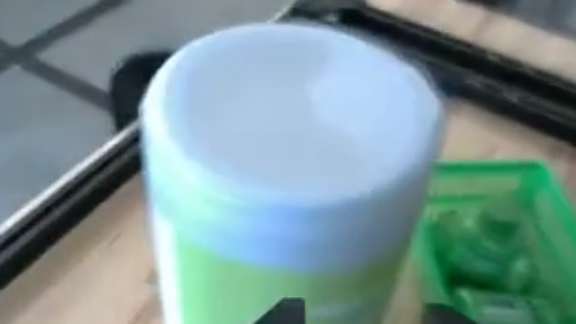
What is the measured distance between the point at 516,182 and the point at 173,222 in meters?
0.32

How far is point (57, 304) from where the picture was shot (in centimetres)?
39.3

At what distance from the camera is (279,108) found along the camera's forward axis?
0.700 feet

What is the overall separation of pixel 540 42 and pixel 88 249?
1.682 ft

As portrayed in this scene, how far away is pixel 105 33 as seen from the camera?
88.92 inches

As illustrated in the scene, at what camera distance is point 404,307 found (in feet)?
1.34

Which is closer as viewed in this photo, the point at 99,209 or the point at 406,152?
the point at 406,152

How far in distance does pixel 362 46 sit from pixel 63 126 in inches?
69.09

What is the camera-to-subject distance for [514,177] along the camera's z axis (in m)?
0.44

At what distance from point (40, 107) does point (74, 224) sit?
1603 mm

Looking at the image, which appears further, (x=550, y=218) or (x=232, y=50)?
(x=550, y=218)

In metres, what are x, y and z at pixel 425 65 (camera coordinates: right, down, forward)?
(0.134, -0.092, 0.605)

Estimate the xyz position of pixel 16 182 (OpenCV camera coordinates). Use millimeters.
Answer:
(-726, 58, 1665)

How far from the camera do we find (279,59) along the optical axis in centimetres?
23.4

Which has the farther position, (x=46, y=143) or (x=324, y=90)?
(x=46, y=143)

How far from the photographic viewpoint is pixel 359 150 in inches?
7.88

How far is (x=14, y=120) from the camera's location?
73.28 inches
